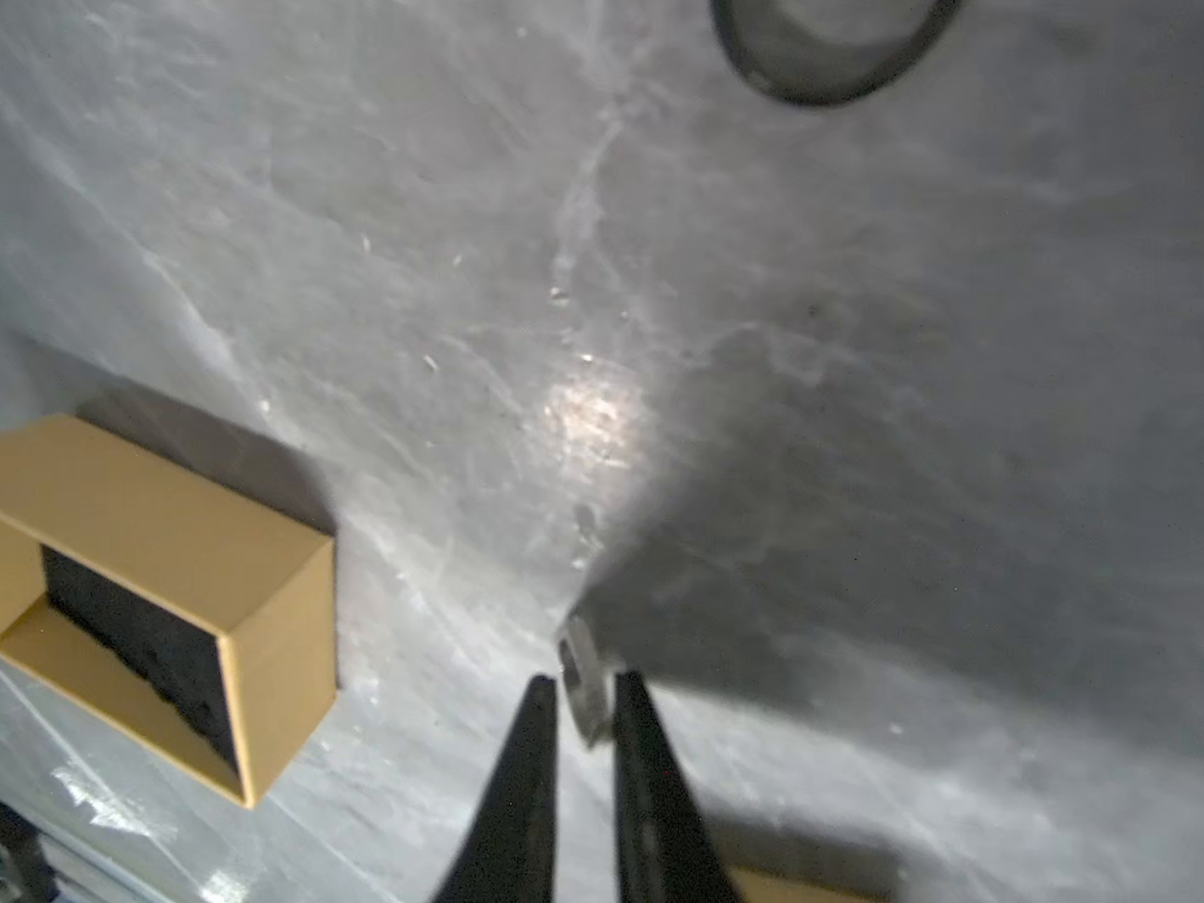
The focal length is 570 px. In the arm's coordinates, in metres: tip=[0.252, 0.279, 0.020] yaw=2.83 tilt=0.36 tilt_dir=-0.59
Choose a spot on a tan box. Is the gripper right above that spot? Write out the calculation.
Tan box: pixel (53, 484)
Spot straight below the gripper: (575, 698)
Error right in the picture ≈ -0.106 m
Error up in the picture ≈ 0.024 m
Picture right, in the arm's axes = (cos(yaw), sin(yaw)) = (cos(2.83), sin(2.83)) = (-0.952, 0.307)
Picture up, in the arm's axes = (-sin(yaw), cos(yaw)) = (-0.307, -0.952)
Move = error right × picture right + error up × picture up = -0.106 × (-0.952, 0.307) + 0.024 × (-0.307, -0.952) = (0.094, -0.055) m
Goal = tip + move = (0.252, 0.279) + (0.094, -0.055) = (0.346, 0.224) m
Length of the move = √(0.094² + (-0.055)²) = 0.109 m
Lined up (within 0.02 m)? 0.109 ≥ 0.02, so no
